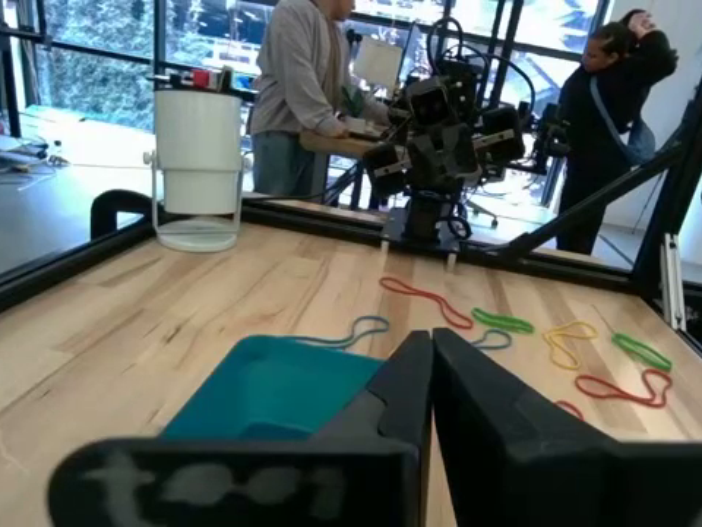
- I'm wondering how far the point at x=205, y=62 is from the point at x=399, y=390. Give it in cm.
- My estimate is 510.1cm.
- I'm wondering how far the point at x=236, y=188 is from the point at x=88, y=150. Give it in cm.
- My estimate is 476.4cm.
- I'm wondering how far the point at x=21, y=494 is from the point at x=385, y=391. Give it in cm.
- My estimate is 29.6cm.
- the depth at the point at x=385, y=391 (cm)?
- I'd say 7.4cm.
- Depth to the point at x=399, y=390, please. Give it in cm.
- I'd estimate 7.4cm.
